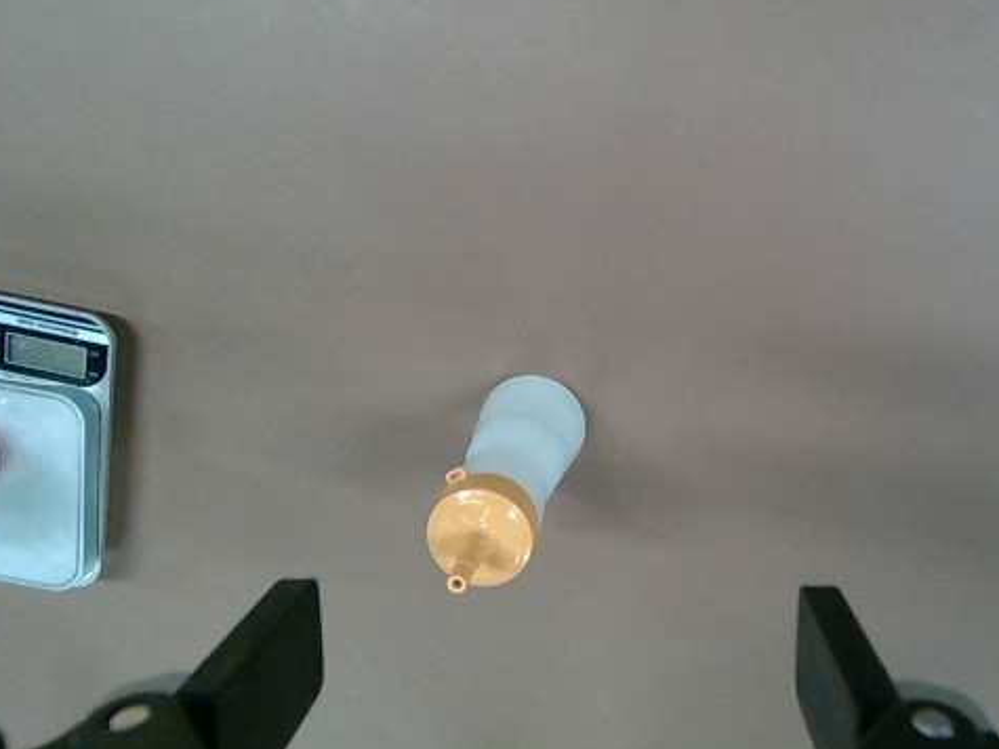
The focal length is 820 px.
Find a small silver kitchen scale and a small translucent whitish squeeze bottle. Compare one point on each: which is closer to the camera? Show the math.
Small silver kitchen scale: at (28, 365), depth ≈ 53.8 cm
Small translucent whitish squeeze bottle: at (484, 518), depth ≈ 37.8 cm
Depths: 37.8 < 53.8
Closer: small translucent whitish squeeze bottle
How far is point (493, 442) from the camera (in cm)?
44.5
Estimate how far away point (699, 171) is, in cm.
50.9
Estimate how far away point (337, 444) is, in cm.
56.2
